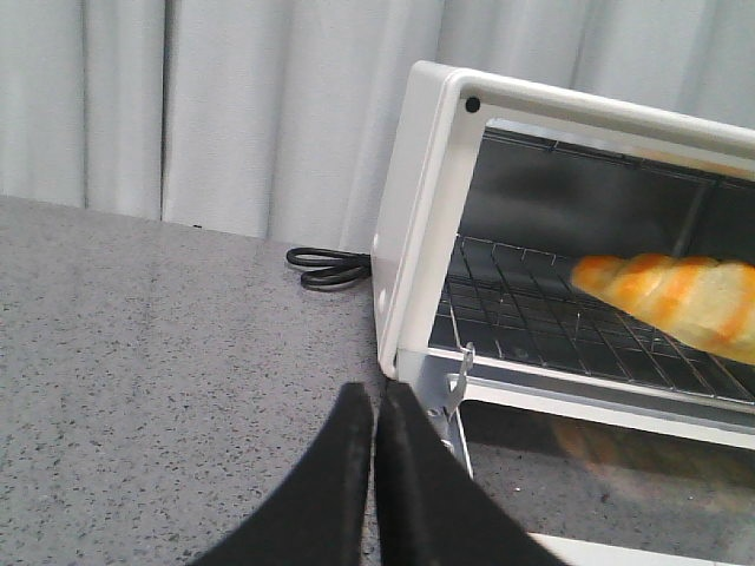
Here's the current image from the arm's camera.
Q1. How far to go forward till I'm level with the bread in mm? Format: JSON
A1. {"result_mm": 209}

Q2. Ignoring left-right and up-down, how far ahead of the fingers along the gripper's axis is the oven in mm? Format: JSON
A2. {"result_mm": 412}

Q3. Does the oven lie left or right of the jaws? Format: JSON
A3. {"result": "right"}

